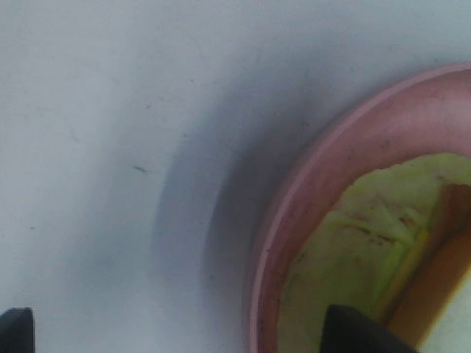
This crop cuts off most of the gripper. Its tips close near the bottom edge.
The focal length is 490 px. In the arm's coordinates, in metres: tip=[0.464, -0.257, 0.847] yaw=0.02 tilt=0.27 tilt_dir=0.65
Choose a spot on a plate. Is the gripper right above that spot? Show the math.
Plate: at (296, 205)
Spot straight below the gripper: (126, 244)
Offset right in the image ≈ 0.071 m
Offset up in the image ≈ 0.017 m
Image right, in the arm's axes = (cos(yaw), sin(yaw)) = (cos(0.02), sin(0.02)) = (1.000, 0.020)
Image up, in the arm's axes = (-sin(yaw), cos(yaw)) = (-0.020, 1.000)
Move = offset right × image right + offset up × image up = 0.071 × (1.000, 0.020) + 0.017 × (-0.020, 1.000) = (0.071, 0.018) m
New position = tip + move = (0.464, -0.257) + (0.071, 0.018) = (0.535, -0.239) m
Distance to move = √(0.071² + 0.018²) = 0.073 m
Lined up (within 0.02 m)? 0.073 ≥ 0.02, so no
